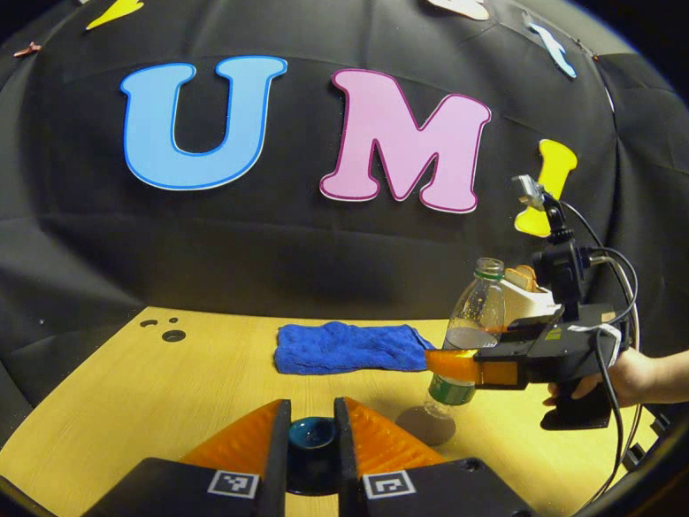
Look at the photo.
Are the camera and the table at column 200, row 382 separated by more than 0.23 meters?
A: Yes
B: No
A
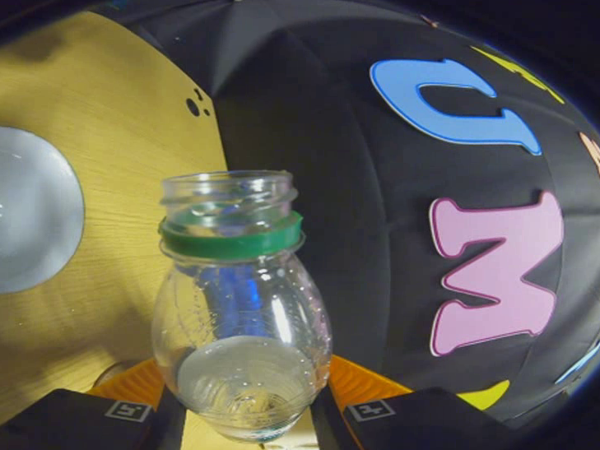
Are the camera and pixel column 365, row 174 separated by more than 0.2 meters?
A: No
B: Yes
B
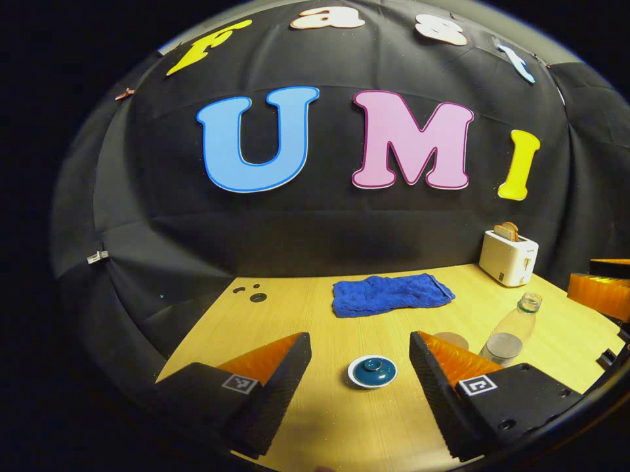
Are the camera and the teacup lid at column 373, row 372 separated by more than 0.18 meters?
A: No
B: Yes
B
